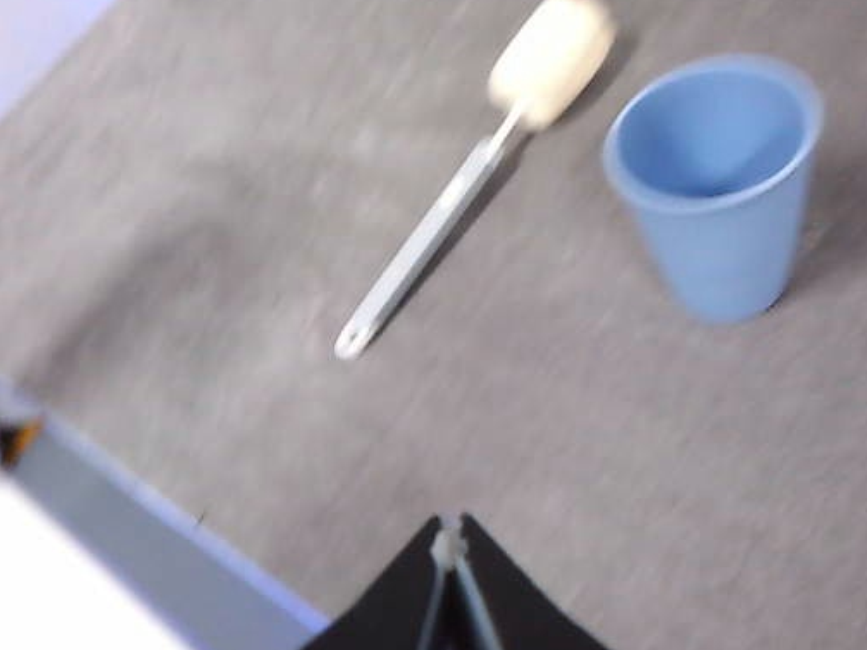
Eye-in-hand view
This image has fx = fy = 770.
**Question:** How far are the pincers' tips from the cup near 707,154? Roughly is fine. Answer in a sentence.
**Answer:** The Euclidean distance from the gripper fingertips to the cup near 707,154 is 30 centimetres.

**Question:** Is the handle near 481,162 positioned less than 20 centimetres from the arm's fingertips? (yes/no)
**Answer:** No

